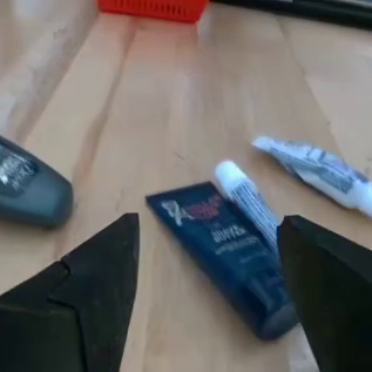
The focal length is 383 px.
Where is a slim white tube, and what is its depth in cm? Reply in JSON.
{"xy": [324, 176], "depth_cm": 24.8}
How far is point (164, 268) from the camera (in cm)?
19.3
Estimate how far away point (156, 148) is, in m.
0.269
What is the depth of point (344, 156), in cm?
29.8
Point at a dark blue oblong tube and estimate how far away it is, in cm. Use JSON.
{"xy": [226, 256], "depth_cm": 17.7}
